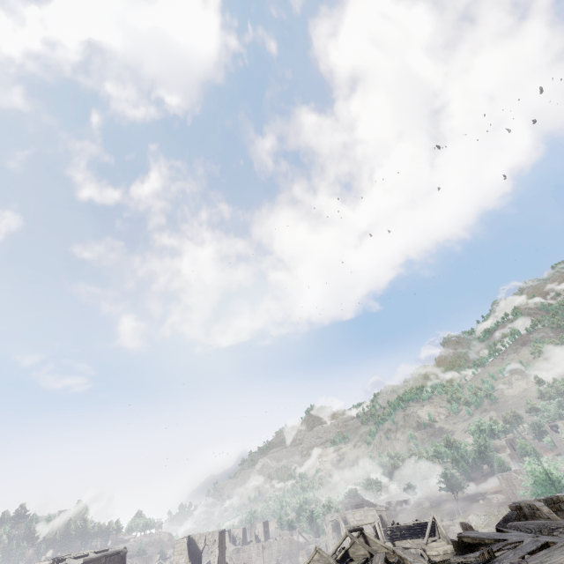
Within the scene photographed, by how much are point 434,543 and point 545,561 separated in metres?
53.8

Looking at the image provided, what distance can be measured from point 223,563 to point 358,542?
22.4m

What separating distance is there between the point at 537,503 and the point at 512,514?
2.30 m

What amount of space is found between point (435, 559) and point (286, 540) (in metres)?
44.1

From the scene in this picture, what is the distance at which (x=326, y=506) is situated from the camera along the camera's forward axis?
78875 mm

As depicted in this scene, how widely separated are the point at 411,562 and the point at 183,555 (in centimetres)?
4820

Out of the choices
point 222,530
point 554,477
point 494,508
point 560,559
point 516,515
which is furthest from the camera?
point 494,508

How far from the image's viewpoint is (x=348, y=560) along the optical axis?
35.5 metres

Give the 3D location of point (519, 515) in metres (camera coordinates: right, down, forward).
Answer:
(19.96, 19.59, 23.70)

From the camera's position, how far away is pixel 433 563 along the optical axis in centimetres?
690

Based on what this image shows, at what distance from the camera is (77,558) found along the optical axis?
2967 centimetres

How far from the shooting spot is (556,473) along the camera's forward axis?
4912cm

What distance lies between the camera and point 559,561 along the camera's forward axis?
440 cm

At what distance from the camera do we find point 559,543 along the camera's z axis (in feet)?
17.0

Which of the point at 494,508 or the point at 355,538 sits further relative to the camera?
the point at 494,508

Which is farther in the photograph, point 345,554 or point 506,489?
point 506,489

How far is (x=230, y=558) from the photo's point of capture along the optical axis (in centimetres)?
6081

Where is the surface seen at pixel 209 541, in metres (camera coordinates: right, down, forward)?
(-11.42, 40.78, 44.31)

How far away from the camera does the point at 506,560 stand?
4926 millimetres

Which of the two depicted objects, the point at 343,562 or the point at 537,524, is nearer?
the point at 537,524

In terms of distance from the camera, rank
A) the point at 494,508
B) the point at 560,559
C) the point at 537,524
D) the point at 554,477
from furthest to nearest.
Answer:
the point at 494,508 → the point at 554,477 → the point at 537,524 → the point at 560,559

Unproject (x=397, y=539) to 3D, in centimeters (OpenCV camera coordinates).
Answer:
(1924, 4279, 4681)

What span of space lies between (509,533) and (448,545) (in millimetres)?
49181
